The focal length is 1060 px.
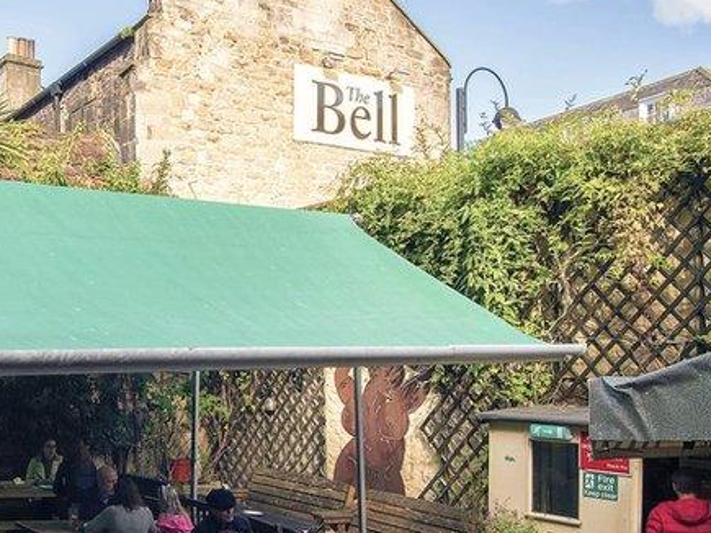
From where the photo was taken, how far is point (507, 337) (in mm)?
6745

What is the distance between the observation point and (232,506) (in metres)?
8.11

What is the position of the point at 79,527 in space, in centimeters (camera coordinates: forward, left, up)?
(899, 239, -226)

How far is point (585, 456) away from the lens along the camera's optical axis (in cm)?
713

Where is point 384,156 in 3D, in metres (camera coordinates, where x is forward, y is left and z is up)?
(10.68, -0.28, 1.11)

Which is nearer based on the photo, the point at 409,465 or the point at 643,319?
the point at 643,319

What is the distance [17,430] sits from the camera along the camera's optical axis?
1270cm

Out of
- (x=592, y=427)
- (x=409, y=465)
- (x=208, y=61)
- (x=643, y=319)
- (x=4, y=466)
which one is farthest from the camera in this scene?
(x=208, y=61)

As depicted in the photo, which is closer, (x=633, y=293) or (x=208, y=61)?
(x=633, y=293)

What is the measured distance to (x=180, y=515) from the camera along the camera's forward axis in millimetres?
8986

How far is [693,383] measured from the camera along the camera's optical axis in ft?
11.2

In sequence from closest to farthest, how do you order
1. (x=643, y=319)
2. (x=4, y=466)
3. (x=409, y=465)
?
(x=643, y=319) < (x=409, y=465) < (x=4, y=466)

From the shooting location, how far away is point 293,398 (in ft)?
40.0

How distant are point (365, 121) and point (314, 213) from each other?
9.01m

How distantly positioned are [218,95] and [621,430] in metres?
12.7

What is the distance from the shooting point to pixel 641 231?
8.02 metres

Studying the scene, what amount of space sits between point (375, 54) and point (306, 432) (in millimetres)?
7584

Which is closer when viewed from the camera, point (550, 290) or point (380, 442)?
point (550, 290)

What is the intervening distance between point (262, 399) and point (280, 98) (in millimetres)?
5377

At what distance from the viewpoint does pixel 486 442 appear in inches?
352

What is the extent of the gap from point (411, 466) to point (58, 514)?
3.79m

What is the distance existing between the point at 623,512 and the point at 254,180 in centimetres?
999

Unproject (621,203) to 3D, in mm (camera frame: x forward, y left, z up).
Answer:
(8119, -1961, 471)
